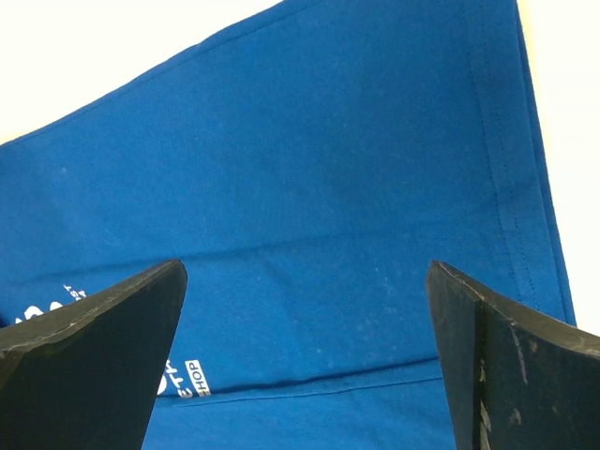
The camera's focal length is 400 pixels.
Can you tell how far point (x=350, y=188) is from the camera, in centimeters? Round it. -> Around 20 cm.
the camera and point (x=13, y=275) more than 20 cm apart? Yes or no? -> yes
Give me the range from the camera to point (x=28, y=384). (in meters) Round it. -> 0.07 m.
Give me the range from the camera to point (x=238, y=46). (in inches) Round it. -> Roughly 8 in from the viewpoint.
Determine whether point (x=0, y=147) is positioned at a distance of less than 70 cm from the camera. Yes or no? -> yes
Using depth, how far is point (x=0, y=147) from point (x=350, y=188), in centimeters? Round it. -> About 27 cm, straight-line.
